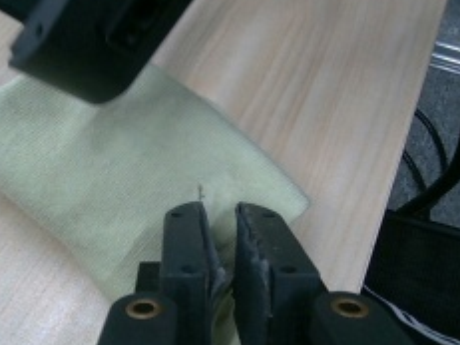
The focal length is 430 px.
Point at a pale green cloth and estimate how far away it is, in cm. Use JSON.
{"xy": [96, 166], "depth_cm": 10.6}
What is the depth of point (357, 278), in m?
0.125
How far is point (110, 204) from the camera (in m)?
0.106
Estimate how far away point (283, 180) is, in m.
0.120
